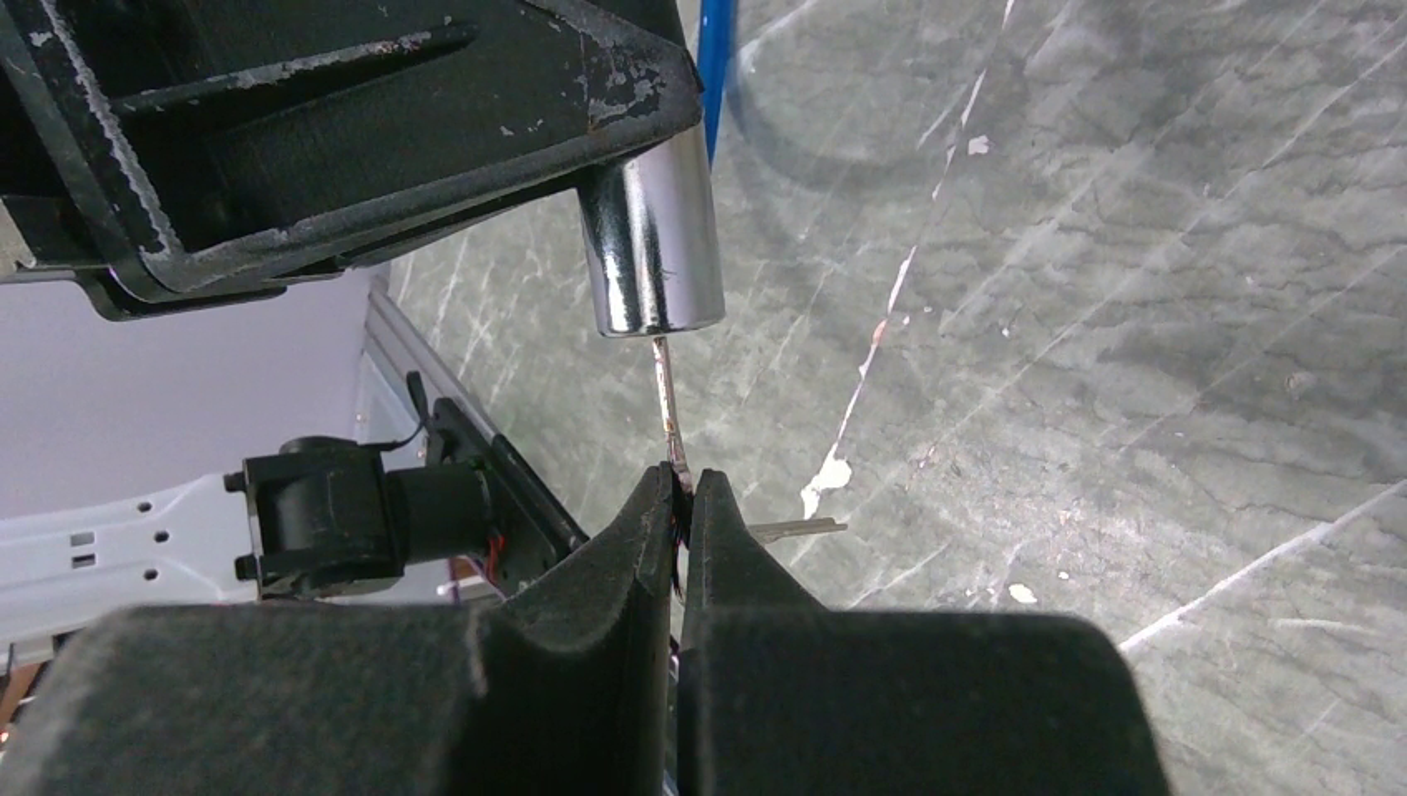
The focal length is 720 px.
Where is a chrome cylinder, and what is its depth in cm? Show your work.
Location: (647, 198)
Opposite edges: (640, 156), (664, 332)
Size in the image = √((664 - 640)² + (332 - 156)²) = 178 px
Real size ≈ 3.0 cm
Distance from the camera = focal length × real size / size in the image = 720 × 3.0 / 178 = 12.1 cm
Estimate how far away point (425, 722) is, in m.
0.03
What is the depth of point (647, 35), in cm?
11.4
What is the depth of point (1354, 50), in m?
0.16
